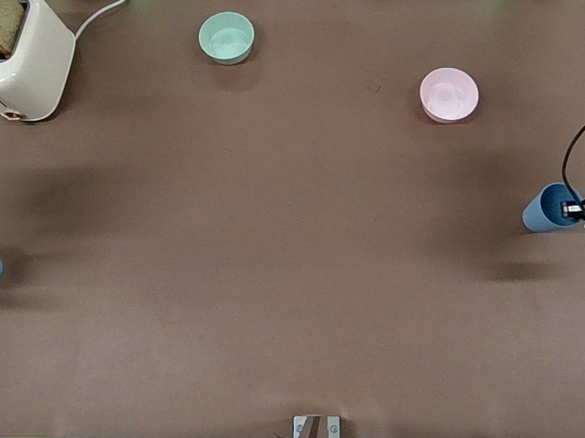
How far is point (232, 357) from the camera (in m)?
1.014
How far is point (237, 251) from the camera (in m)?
1.082
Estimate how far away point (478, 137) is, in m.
1.157
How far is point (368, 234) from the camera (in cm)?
108.5
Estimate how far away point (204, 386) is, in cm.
99.9
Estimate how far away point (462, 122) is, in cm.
117.0
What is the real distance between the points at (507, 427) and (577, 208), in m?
0.401
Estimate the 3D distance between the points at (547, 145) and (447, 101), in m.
0.224
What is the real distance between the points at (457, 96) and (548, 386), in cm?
58.3
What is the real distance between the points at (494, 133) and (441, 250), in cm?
27.9
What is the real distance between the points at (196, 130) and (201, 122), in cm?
2.2
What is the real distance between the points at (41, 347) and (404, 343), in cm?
67.0
